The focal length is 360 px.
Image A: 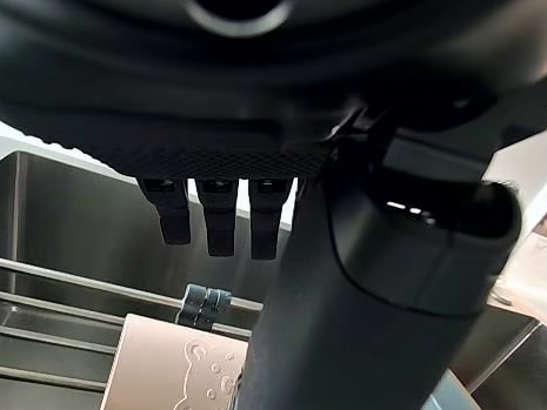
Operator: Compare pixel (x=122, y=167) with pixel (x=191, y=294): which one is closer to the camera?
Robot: Pixel (x=122, y=167).
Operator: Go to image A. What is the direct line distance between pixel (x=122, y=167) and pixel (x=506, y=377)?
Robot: Approx. 69.1cm.
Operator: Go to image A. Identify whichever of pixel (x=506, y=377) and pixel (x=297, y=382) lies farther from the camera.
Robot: Pixel (x=506, y=377).
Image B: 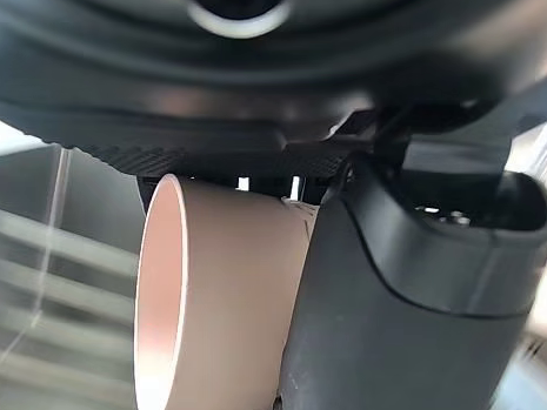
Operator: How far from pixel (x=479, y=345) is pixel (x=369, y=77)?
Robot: Approx. 4.7cm.
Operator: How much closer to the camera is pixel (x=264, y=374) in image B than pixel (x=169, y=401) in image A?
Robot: 7.7cm.
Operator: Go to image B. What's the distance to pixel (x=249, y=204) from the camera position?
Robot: Approx. 10.2cm.
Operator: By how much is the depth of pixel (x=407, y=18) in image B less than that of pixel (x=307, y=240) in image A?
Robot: 2.3cm.
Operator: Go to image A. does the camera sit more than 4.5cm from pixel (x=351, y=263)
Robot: Yes.
